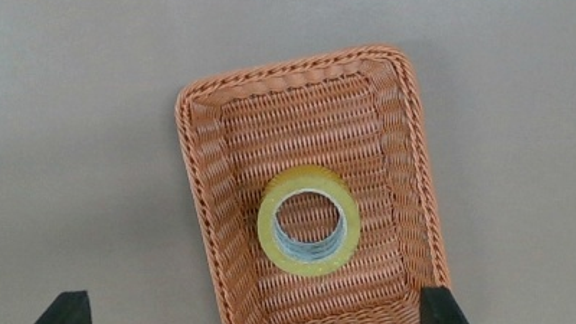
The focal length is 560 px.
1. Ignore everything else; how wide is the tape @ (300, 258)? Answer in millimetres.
106 mm
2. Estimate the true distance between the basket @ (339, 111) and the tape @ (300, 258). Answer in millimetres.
166 mm
